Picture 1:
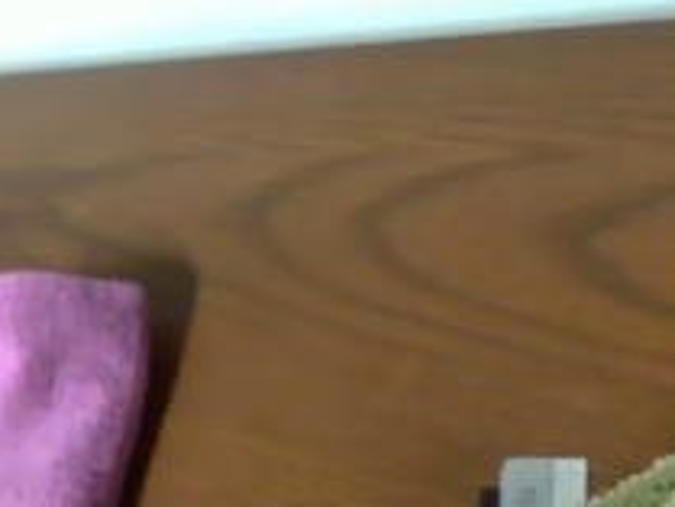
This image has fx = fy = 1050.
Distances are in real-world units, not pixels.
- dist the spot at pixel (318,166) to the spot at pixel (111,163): 0.18 metres
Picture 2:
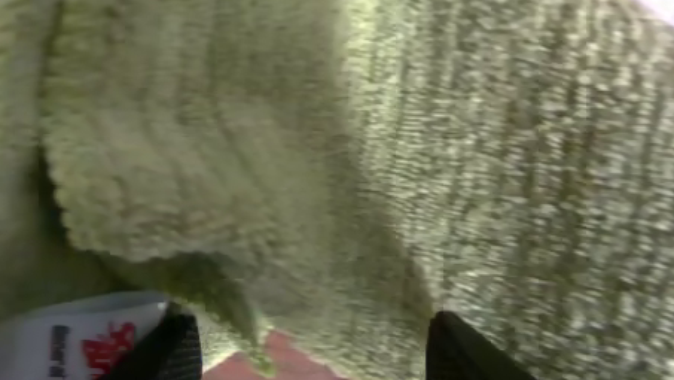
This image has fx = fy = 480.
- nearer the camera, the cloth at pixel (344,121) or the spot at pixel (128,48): the spot at pixel (128,48)
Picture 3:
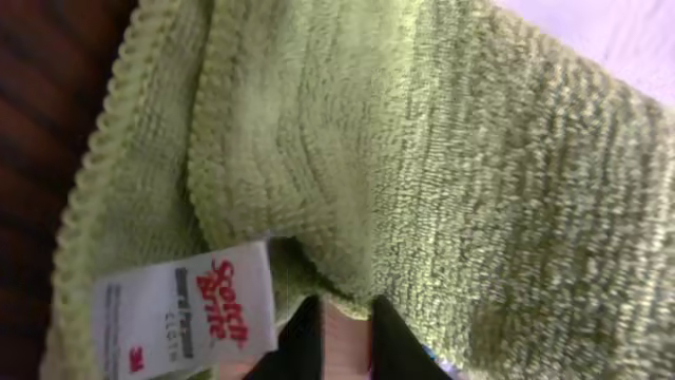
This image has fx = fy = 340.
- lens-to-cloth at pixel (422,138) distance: 0.11 metres
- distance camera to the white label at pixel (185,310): 0.07 metres
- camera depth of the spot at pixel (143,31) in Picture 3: 0.07 metres
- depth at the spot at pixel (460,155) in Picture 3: 0.10 metres
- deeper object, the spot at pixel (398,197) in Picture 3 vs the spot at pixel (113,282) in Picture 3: the spot at pixel (398,197) in Picture 3
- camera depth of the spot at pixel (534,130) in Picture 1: 0.45 metres
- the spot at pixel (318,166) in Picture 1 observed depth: 0.53 metres
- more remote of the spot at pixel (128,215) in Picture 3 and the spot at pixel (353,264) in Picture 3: the spot at pixel (353,264) in Picture 3
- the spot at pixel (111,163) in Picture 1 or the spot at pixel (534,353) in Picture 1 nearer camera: the spot at pixel (534,353) in Picture 1
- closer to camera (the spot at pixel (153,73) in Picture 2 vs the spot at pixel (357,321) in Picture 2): the spot at pixel (153,73) in Picture 2
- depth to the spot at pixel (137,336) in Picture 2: 0.09 metres
